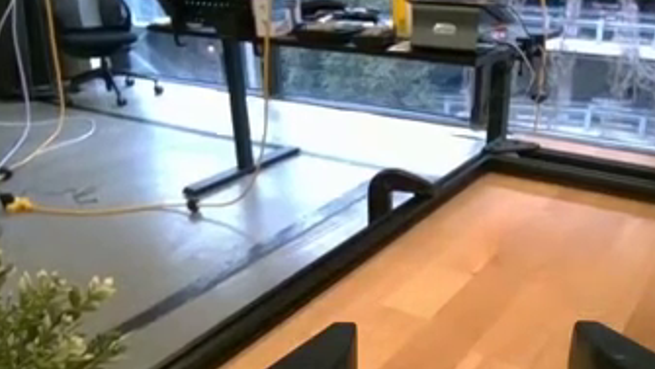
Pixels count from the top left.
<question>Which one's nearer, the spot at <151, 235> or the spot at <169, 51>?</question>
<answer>spot at <151, 235></answer>
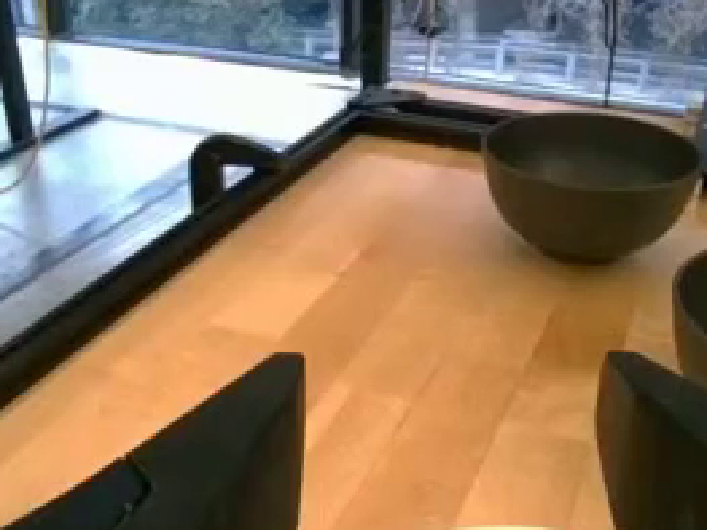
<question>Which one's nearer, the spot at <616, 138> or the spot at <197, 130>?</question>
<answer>spot at <616, 138></answer>
